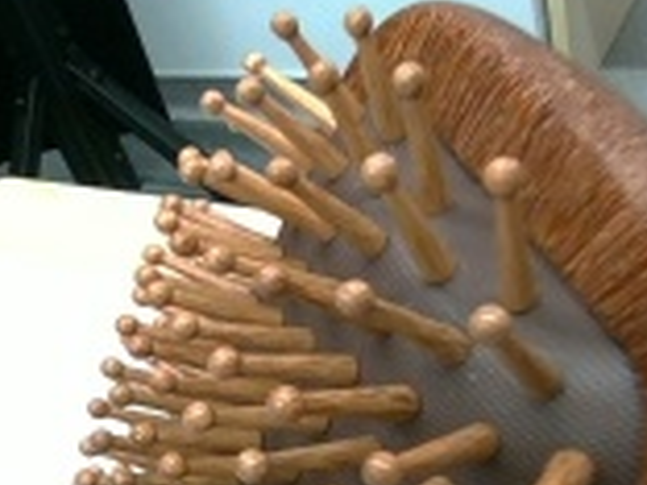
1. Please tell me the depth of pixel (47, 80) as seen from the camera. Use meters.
About 1.38 m.
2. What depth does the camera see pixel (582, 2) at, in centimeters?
About 145 cm.
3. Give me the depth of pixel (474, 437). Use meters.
About 0.07 m.
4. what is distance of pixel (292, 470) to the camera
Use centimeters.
About 7 cm.
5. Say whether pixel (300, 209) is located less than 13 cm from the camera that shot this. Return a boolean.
True
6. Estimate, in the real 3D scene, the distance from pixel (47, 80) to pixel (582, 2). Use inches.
About 32 in.
